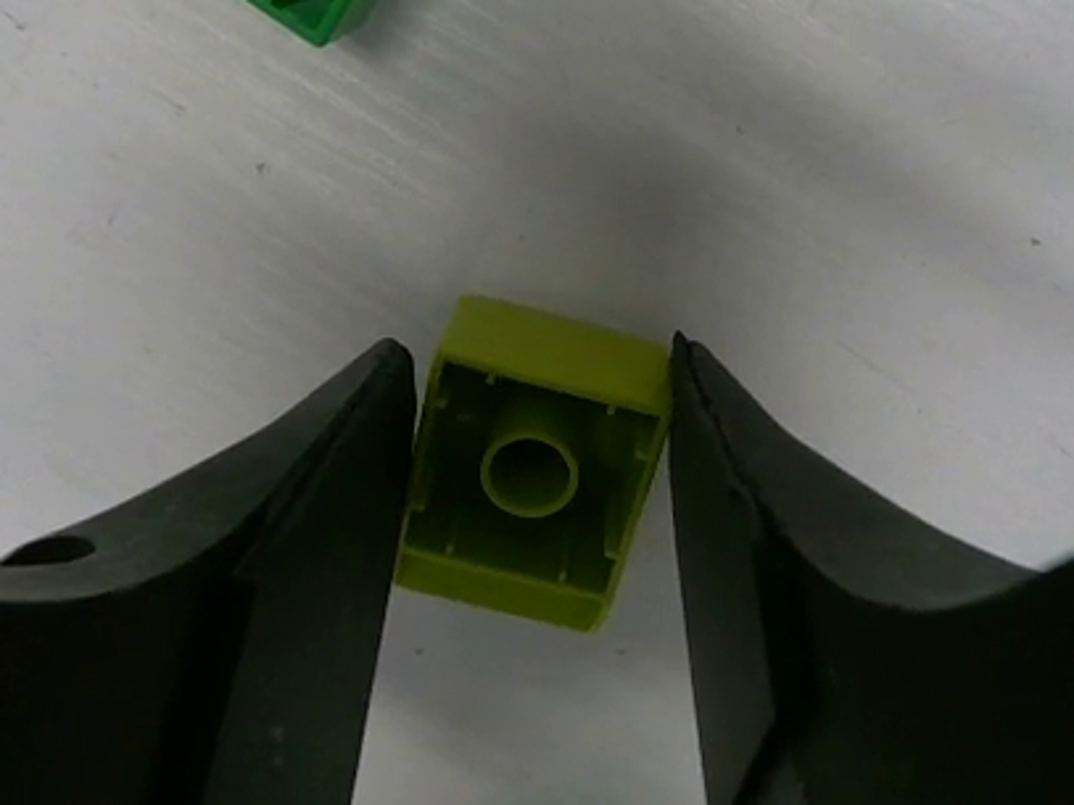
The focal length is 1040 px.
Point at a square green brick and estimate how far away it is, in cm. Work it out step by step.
Position in the image: (544, 418)
Edges: (496, 607), (568, 320)
Size in the image = √((568 - 496)² + (607 - 320)²) = 296 px
Physical size ≈ 4.1 cm
Depth = focal length × physical size / size in the image = 1040 × 4.1 / 296 = 14.4 cm
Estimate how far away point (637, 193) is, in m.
0.15
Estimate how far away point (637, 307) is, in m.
0.15
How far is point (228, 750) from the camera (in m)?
0.07
